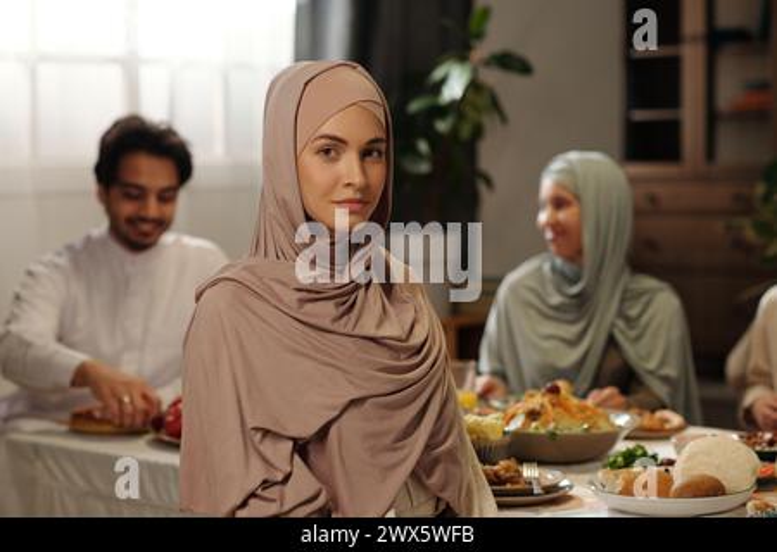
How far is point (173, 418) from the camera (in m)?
2.488
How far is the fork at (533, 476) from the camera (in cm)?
198.9
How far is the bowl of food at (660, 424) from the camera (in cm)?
252.3
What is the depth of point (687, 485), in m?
1.897
